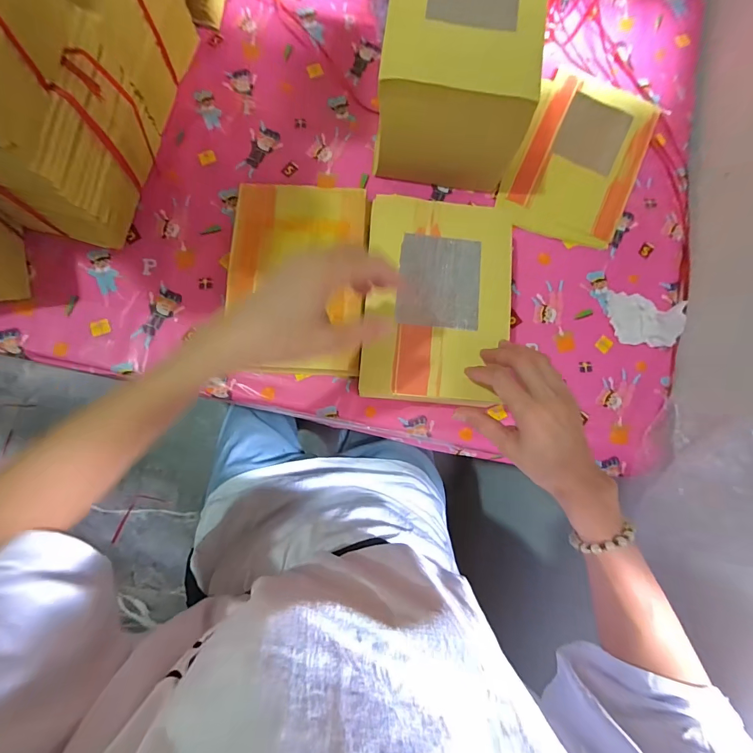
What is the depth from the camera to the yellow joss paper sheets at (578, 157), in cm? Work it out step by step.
Edge pixels: (607, 84), (546, 237)
Actual size across the view ≈ 23.0 cm
Apparent size = √((607 - 546)² + (237 - 84)²) = 165 px
Focal length ≈ 370 px
Distance = focal length × actual size / apparent size = 370 × 23.0 / 165 = 51.6 cm
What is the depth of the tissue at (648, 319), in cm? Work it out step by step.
Edge pixels: (601, 304), (686, 317)
Actual size across the view ≈ 11.1 cm
Apparent size = √((686 - 601)² + (317 - 304)²) = 86 px
Distance = focal length × actual size / apparent size = 370 × 11.1 / 86 = 47.8 cm
